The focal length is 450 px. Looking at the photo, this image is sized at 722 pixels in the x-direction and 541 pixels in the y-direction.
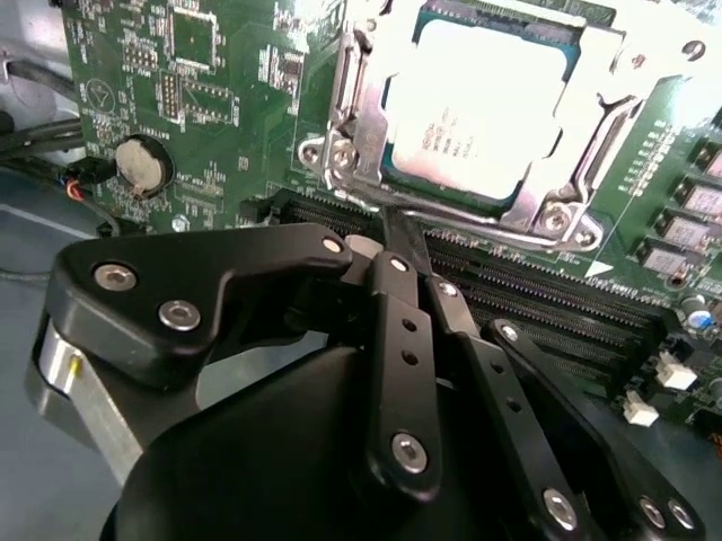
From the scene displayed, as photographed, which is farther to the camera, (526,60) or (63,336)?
(526,60)

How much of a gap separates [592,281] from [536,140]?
0.183ft

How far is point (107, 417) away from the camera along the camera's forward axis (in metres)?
0.068

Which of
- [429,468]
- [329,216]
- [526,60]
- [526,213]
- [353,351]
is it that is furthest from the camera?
[329,216]

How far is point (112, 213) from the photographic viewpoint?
19.7 cm

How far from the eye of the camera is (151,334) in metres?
0.068

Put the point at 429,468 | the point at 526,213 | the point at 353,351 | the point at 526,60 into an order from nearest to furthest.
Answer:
the point at 429,468 → the point at 353,351 → the point at 526,60 → the point at 526,213

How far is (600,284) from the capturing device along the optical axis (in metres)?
0.151

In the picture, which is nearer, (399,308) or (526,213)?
(399,308)

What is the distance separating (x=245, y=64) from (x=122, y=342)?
0.109 meters

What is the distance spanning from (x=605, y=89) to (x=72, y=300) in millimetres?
129

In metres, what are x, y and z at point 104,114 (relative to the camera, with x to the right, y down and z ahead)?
(-0.099, -0.059, 0.171)

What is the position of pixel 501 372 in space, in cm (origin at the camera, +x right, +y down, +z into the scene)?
(3.1, 2.3, 9.7)

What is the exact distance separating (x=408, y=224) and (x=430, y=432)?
9.0 cm

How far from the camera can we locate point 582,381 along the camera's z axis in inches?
6.77

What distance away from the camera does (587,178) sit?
130 mm

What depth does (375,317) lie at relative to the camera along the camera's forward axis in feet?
0.313

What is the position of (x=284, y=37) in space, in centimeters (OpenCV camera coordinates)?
(-2.3, -7.1, 13.7)

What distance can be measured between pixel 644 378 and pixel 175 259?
0.503 feet

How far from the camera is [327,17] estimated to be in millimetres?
130

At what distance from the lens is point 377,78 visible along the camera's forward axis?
0.129 meters

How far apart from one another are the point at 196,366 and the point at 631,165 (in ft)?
0.419

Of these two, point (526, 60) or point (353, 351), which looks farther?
point (526, 60)
